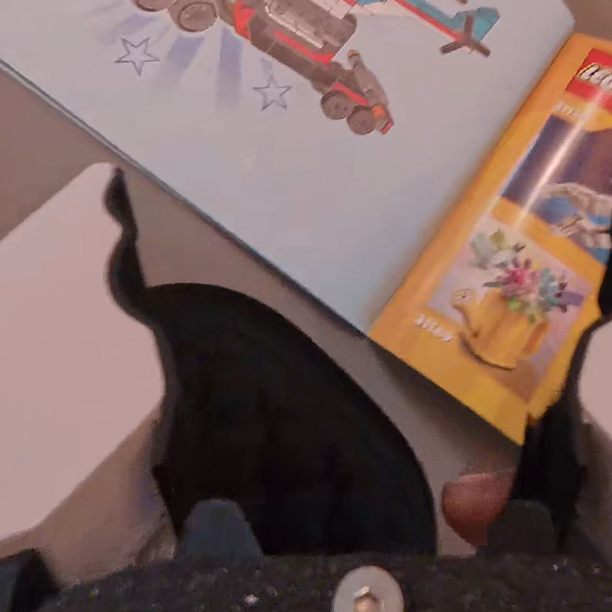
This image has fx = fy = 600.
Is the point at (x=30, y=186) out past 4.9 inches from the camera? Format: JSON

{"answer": true}

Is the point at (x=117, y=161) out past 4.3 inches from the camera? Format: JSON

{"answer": true}

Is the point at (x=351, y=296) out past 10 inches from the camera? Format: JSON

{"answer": false}

